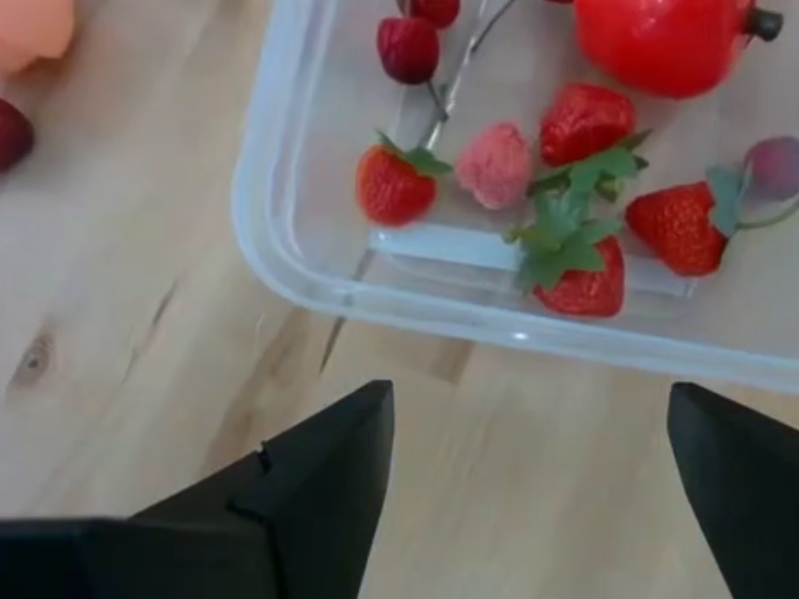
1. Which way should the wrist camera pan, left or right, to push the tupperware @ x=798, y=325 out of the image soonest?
Left.
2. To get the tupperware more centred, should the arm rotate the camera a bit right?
Yes.
